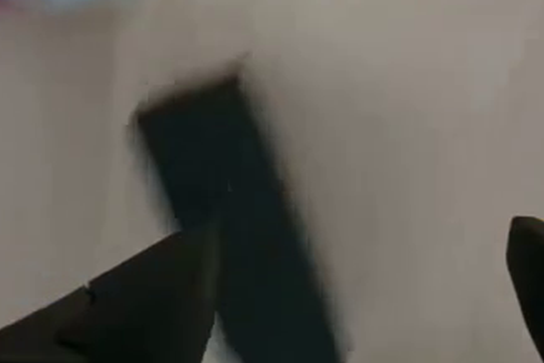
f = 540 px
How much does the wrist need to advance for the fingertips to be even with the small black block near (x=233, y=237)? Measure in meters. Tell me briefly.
Estimated 0.067m.
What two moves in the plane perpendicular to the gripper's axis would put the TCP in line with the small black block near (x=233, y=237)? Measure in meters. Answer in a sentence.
Move the gripper 0.038m left and 0.038m down.
